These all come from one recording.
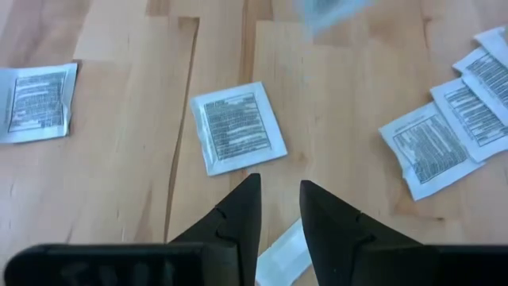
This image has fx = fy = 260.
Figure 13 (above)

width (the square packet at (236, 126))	5.2 centimetres
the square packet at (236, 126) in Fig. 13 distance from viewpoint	16.8 centimetres
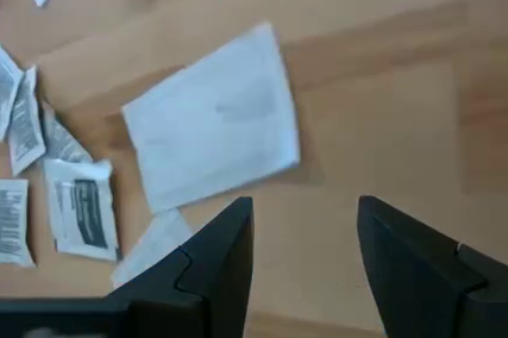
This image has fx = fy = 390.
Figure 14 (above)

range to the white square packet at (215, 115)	14.9 centimetres
